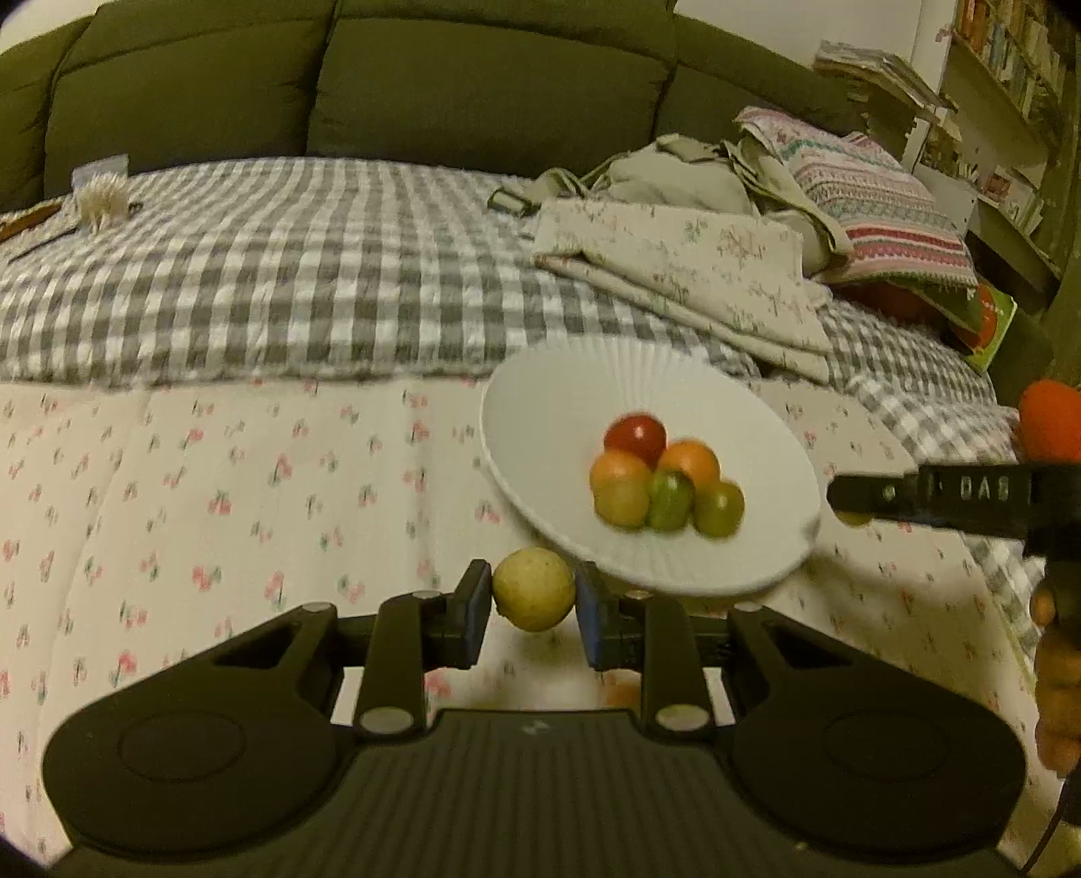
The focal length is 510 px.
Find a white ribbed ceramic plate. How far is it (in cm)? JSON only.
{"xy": [549, 404], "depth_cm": 31.7}
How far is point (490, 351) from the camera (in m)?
0.349
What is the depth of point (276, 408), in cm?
29.9
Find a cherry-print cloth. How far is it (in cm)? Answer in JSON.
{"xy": [163, 523], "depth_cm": 22.0}
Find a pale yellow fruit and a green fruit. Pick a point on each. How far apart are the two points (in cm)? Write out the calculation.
Pale yellow fruit: pixel (531, 583), depth ≈ 14.5 cm
Green fruit: pixel (669, 489), depth ≈ 25.5 cm
Gap in the image plane ≈ 7.4 cm
Depth gap = 25.5 - 14.5 = 11.0 cm
Straight-line distance = √(gap in the image plane² + depth gap²) = √(7.4² + 11.0²) = 13.3 cm
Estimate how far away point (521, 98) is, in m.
0.646
